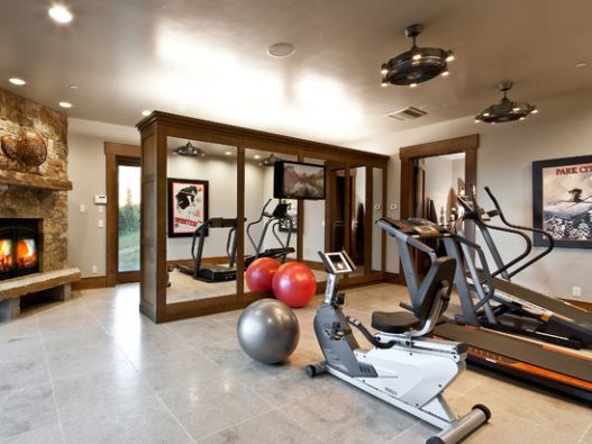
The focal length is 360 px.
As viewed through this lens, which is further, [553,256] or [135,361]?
[553,256]

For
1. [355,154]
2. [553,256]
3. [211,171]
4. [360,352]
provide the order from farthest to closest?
[211,171] → [355,154] → [553,256] → [360,352]

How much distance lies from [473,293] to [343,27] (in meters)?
4.84

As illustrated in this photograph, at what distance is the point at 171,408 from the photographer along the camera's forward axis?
2461mm

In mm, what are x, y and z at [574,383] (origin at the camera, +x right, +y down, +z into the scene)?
(1993, 1156, 2472)

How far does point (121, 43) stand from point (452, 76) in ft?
11.6

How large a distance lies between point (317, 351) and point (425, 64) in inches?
109

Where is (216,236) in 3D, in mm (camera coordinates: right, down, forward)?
(-1895, 348, 8585)

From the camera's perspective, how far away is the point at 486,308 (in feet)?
13.6

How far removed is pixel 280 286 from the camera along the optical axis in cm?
503

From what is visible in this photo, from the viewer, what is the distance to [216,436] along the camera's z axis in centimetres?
214

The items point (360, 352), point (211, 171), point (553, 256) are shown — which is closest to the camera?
point (360, 352)

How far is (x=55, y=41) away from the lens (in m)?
3.41

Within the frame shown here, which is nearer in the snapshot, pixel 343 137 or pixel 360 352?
pixel 360 352

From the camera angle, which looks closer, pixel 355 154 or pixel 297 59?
pixel 297 59

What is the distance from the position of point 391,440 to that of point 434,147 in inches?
207

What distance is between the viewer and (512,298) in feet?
13.1

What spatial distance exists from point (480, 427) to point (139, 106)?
5.54m

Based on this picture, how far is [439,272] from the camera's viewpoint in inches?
85.6

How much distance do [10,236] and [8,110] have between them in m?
1.72

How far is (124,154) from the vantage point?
6.82 meters

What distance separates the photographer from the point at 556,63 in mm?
3737

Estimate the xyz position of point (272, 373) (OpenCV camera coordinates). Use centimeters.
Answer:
(-19, 127, 300)
